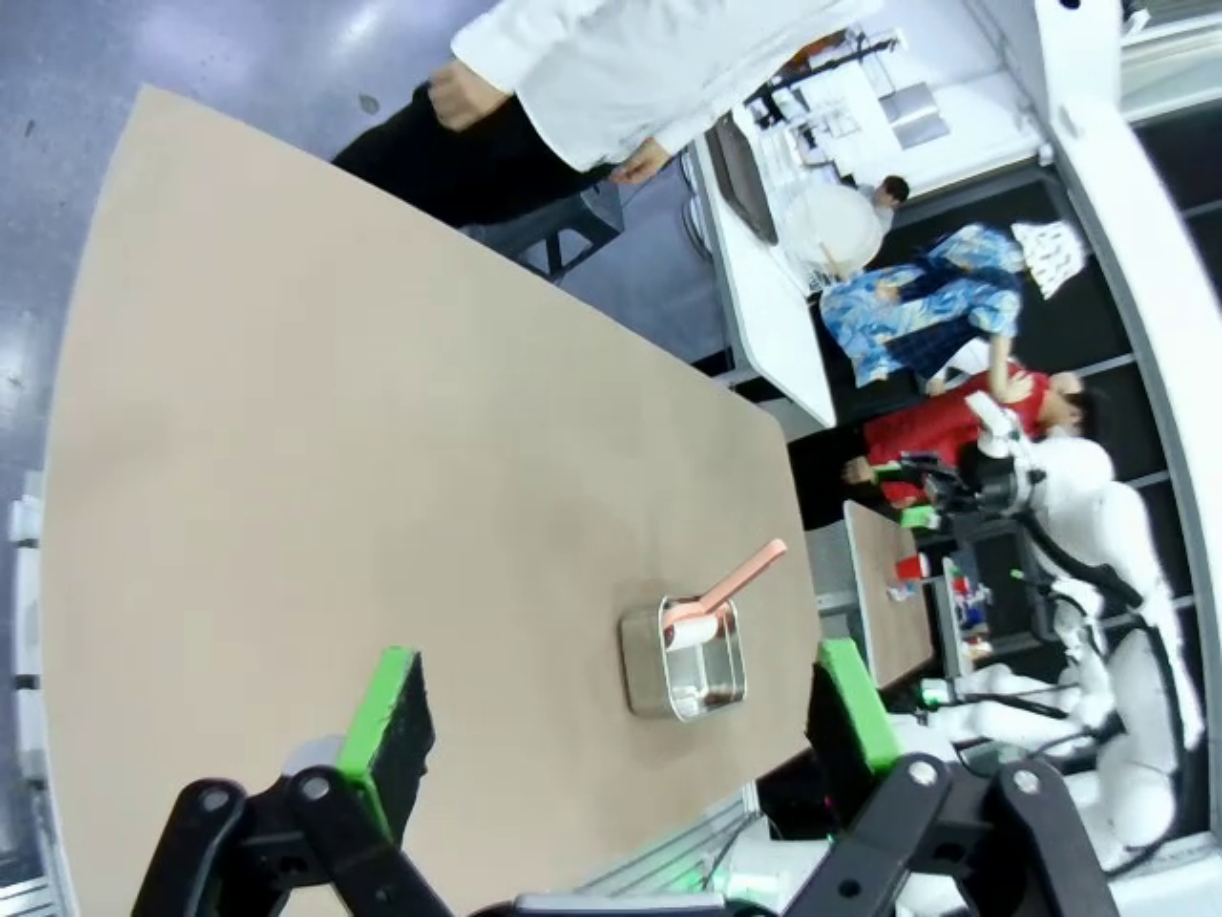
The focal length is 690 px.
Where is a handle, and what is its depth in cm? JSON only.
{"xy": [774, 549], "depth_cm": 67.1}
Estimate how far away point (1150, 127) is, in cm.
342.3
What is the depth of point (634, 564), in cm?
73.7
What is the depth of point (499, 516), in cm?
57.8
